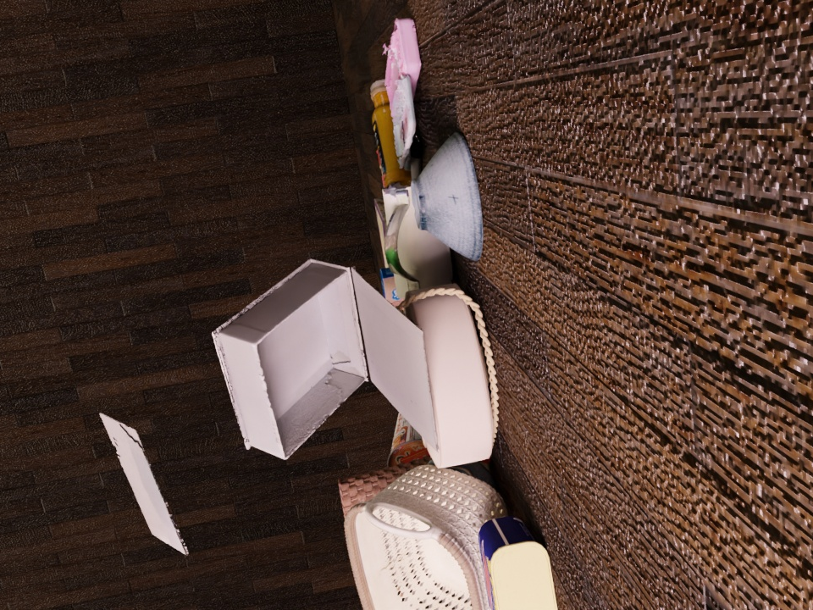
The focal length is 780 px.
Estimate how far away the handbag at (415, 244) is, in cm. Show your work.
Opposite edges: (394, 186), (427, 289)
True size ≈ 13.6 cm
Apparent size = √((427 - 394)² + (289 - 186)²) = 108 px
Distance from the camera = focal length × true size / apparent size = 780 × 13.6 / 108 = 98.2 cm
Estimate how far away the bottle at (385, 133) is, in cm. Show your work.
Opposite edges: (378, 79), (397, 186)
True size ≈ 17.3 cm
Apparent size = √((397 - 378)² + (186 - 79)²) = 109 px
Distance from the camera = focal length × true size / apparent size = 780 × 17.3 / 109 = 123.8 cm
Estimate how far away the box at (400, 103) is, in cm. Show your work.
Opposite edges: (402, 18), (402, 168)
True size ≈ 20.5 cm
Apparent size = 168 - 18 = 150 px
Distance from the camera = focal length × true size / apparent size = 780 × 20.5 / 150 = 106.6 cm
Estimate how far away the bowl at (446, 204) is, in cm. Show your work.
Opposite edges: (452, 134), (475, 261)
True size ≈ 13.6 cm
Apparent size = √((475 - 452)² + (261 - 134)²) = 129 px
Distance from the camera = focal length × true size / apparent size = 780 × 13.6 / 129 = 82.2 cm
